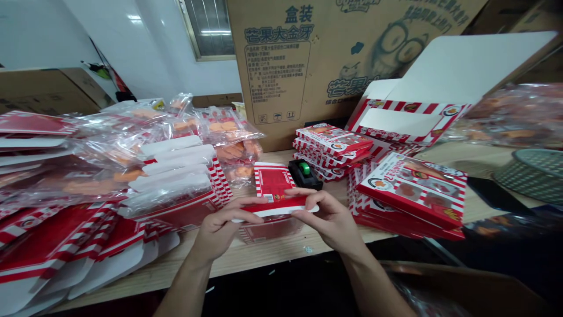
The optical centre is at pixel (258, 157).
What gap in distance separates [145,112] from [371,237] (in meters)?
0.822

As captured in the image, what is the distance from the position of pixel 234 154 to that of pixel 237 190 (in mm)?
165

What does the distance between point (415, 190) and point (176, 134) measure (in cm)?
61.3

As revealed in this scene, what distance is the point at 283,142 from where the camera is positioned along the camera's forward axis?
644 mm

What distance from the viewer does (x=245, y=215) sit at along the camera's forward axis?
0.571 ft

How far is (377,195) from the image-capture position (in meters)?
0.255

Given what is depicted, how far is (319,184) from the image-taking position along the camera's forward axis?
0.410 metres

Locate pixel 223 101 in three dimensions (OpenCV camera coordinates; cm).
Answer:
(-48.5, -102.4, 191.5)

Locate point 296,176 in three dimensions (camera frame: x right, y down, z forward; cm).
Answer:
(12.7, 8.6, 46.4)

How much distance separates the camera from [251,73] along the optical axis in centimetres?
39.7

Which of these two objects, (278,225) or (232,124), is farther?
(232,124)

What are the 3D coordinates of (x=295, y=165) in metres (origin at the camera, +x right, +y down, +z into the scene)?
(0.129, 0.039, 0.481)

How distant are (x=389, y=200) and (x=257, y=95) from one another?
1.570 feet

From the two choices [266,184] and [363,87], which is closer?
[266,184]

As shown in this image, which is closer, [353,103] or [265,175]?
[265,175]

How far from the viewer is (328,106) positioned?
526 mm

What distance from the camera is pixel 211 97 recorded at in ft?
6.285

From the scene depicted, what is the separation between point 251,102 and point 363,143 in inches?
14.93

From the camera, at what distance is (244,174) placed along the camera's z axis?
19.38 inches

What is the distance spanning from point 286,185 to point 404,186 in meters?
0.260

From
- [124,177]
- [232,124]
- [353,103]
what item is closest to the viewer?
[124,177]

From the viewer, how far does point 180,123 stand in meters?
0.465

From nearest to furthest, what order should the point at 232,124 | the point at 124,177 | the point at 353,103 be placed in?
the point at 124,177
the point at 232,124
the point at 353,103
